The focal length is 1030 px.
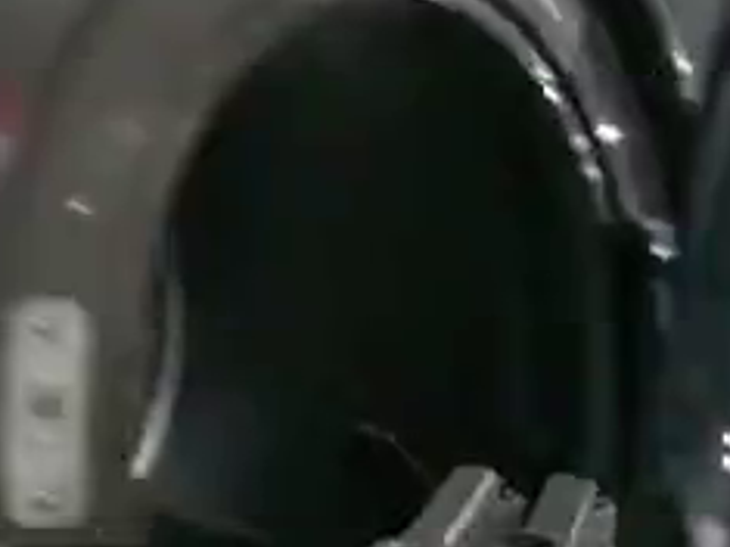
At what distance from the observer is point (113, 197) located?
1.290 feet

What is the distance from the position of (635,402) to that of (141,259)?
1.237 ft

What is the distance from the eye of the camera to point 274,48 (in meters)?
0.463

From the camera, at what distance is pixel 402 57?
536mm

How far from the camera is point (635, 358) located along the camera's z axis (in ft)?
2.220

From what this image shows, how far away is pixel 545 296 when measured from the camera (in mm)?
645

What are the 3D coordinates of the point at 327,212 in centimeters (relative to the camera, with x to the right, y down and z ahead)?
(-2.0, -3.0, 50.7)

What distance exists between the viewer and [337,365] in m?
0.517

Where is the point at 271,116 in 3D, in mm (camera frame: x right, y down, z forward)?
(-43, -72, 470)

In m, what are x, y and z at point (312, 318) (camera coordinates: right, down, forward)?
(-0.027, 0.021, 0.502)

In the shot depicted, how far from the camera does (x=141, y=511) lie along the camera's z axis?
1.342 ft

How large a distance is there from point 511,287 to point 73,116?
319mm

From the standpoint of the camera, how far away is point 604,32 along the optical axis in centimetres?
65.1

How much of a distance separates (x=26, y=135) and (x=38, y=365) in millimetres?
86

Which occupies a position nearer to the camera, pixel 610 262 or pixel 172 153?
pixel 172 153

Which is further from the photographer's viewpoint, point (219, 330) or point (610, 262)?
point (610, 262)

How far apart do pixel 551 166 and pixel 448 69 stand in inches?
4.01

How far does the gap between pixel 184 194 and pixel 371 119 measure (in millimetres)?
133

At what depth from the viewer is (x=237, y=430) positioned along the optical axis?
0.461 metres

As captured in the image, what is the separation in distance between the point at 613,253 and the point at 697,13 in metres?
0.214
